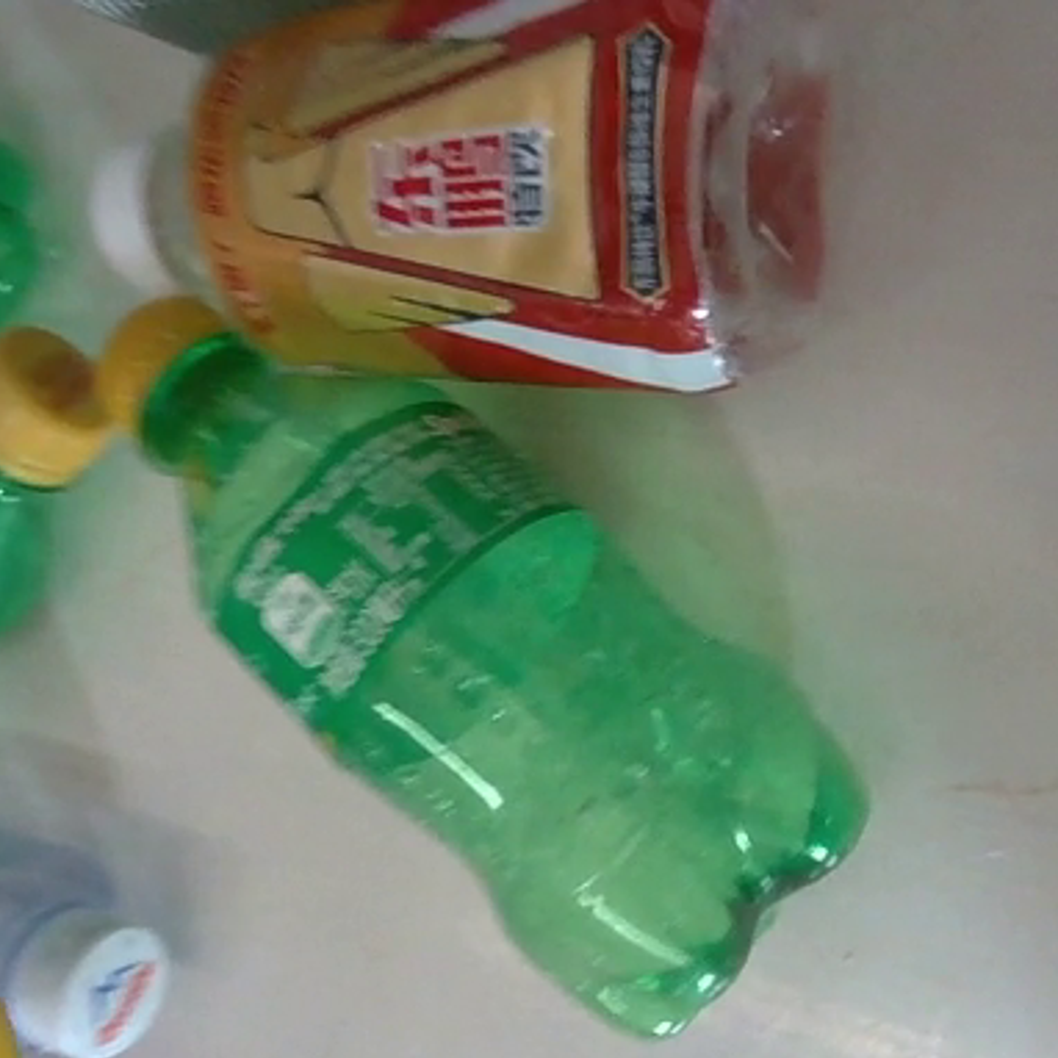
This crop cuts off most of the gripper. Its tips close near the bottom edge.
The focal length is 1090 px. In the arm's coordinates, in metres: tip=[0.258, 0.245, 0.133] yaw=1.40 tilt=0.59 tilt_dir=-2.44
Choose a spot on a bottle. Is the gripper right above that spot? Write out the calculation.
Bottle: pixel (638, 782)
Where the gripper would land: (777, 858)
Gap right in the image ≈ -0.021 m
Gap up in the image ≈ 0.010 m
Image right, in the arm's axes = (cos(yaw), sin(yaw)) = (cos(1.40), sin(1.40)) = (0.170, 0.985)
Image up, in the arm's axes = (-sin(yaw), cos(yaw)) = (-0.985, 0.170)
Move = gap right · image right + gap up · image up = -0.021 · (0.170, 0.985) + 0.010 · (-0.985, 0.170) = (-0.013, -0.019) m
Goal = tip + move = (0.258, 0.245) + (-0.013, -0.019) = (0.245, 0.226) m
Length of the move = √((-0.013)² + (-0.019)²) = 0.023 m
Lined up (within 0.02 m)? 0.023 ≥ 0.02, so no
